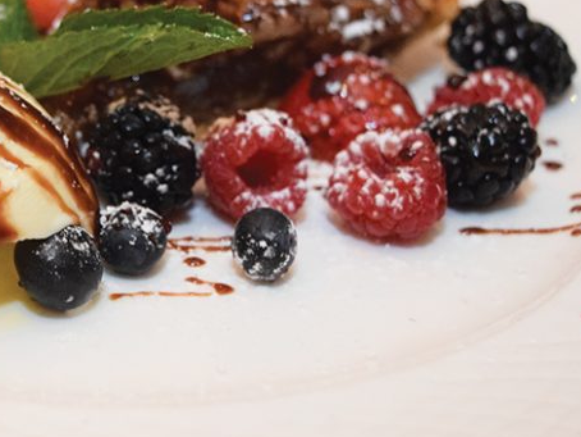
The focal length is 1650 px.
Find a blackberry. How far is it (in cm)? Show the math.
Pixel: (511, 45)
Edge pixels: (453, 19), (573, 72)
Apparent size = sqrt((573 - 453)**2 + (72 - 19)**2) = 131 px
Physical size ~ 2.7 cm
Distance from the camera = focal length * physical size / apparent size = 1650 * 2.7 / 131 = 34.0 cm
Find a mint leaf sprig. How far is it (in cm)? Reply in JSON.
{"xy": [88, 39], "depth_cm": 30.6}
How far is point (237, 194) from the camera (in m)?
0.30
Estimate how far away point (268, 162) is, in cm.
30.9
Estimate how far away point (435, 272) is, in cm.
29.5
